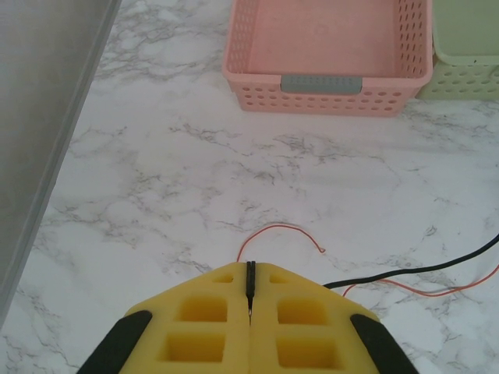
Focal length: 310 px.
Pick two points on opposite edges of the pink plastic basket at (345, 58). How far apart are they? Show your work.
Real span: about 20.8 cm
Edges: (224, 58), (431, 58)
Span in pixels = 431 - 224 = 207 px
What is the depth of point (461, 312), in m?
0.29
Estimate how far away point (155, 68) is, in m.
0.44
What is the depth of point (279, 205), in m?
0.35
